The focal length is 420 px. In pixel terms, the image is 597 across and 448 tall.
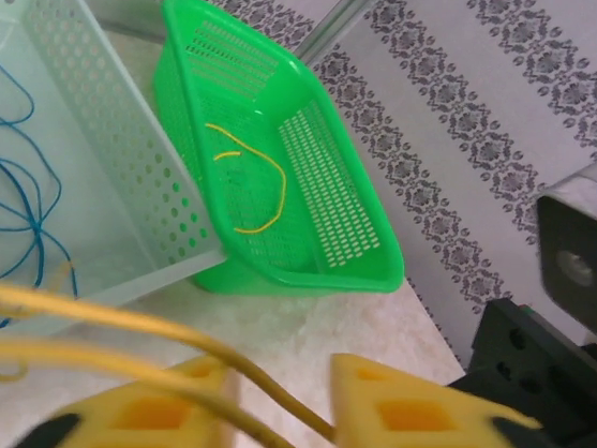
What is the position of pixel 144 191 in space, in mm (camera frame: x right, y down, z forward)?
(-132, -28, 355)

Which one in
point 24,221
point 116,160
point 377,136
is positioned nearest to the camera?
point 24,221

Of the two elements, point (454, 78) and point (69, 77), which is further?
point (454, 78)

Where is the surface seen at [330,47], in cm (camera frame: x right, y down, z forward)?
(6.1, -33.8, 80.5)

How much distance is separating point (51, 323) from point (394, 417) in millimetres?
200

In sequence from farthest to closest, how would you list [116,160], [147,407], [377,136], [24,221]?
[377,136]
[116,160]
[24,221]
[147,407]

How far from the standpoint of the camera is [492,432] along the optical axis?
62 mm

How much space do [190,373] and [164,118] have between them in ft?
1.34

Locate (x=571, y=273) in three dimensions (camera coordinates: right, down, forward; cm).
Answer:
(7.6, 1.4, 12.0)

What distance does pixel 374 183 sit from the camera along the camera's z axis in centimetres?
79.3

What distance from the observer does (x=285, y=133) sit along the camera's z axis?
0.62m

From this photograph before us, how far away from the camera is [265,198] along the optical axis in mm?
528

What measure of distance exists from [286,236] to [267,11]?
40.2 cm

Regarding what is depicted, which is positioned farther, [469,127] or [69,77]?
[469,127]

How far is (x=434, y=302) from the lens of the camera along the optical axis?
75.5 cm

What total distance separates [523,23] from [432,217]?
1.062 feet

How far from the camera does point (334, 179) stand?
0.56 meters

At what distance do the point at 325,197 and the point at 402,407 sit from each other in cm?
49.0

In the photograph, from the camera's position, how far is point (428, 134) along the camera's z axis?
729 mm

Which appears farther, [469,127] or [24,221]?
[469,127]

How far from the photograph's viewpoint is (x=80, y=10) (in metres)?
0.35

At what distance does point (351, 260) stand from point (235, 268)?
215 millimetres

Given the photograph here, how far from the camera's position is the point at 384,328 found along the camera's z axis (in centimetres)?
57.1
